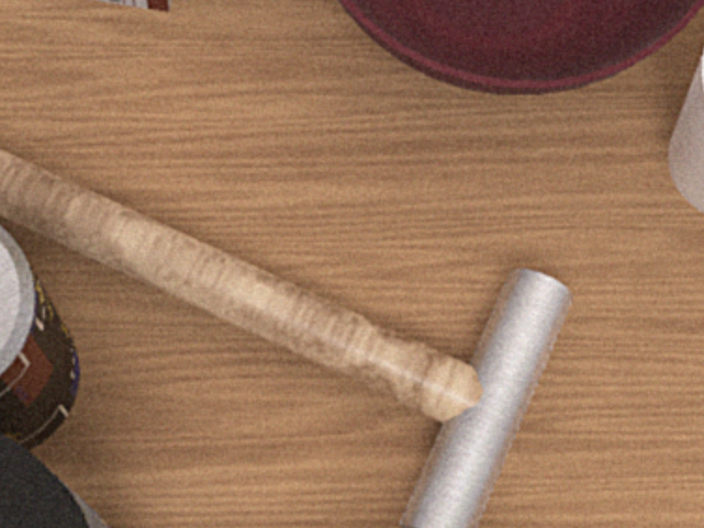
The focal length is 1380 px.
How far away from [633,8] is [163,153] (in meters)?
0.21

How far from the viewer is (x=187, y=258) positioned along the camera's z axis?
21.16 inches

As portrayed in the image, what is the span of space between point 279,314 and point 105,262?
74 mm

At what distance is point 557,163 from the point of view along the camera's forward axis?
585mm

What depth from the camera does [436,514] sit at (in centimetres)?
51.5

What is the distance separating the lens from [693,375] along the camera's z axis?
1.848 ft

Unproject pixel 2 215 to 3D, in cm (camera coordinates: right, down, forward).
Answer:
(-14.1, -1.9, 55.0)

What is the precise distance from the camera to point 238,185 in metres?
0.57

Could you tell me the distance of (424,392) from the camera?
53.1cm

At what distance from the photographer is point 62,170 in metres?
0.57

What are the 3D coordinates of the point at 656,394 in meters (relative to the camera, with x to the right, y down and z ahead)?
(0.121, 0.052, 0.560)

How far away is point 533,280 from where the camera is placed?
54.3cm
